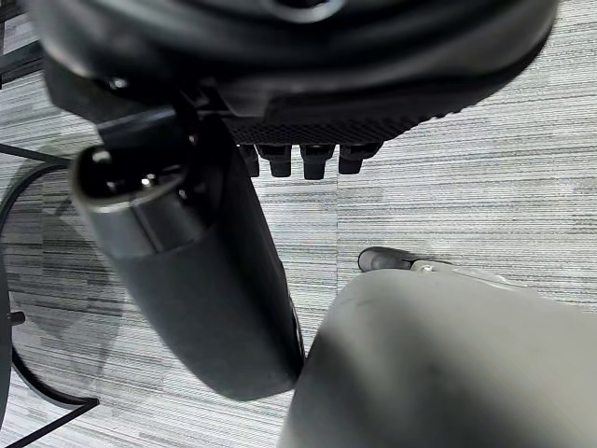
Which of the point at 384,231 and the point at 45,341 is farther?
the point at 45,341

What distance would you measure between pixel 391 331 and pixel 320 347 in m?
0.02

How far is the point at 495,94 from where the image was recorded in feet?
1.72

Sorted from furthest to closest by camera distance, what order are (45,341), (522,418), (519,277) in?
(45,341) > (519,277) > (522,418)

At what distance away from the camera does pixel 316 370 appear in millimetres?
85

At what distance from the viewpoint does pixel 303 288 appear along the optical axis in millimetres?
639

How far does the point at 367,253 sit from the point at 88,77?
0.57 metres

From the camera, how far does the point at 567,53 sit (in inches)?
19.23

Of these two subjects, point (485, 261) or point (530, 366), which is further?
point (485, 261)

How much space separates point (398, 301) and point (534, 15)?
86 millimetres

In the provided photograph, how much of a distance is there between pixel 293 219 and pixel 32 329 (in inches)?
38.11

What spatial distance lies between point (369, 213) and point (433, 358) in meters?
0.53

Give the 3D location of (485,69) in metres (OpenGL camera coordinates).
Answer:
(0.036, 0.031, -0.053)

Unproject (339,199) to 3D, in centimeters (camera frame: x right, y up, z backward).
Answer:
(9.2, 7.2, -61.2)

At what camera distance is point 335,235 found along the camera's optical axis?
616 millimetres

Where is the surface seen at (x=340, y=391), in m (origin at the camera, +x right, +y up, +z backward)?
(0.013, -0.046, -0.080)

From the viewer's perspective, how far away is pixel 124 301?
2.584 feet

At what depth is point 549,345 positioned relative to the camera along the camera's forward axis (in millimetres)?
97

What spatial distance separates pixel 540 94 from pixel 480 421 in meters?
0.66

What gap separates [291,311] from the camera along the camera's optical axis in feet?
0.25

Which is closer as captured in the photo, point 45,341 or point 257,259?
point 257,259

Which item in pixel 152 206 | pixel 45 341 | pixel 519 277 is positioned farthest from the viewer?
pixel 45 341

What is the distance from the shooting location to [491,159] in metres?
0.53
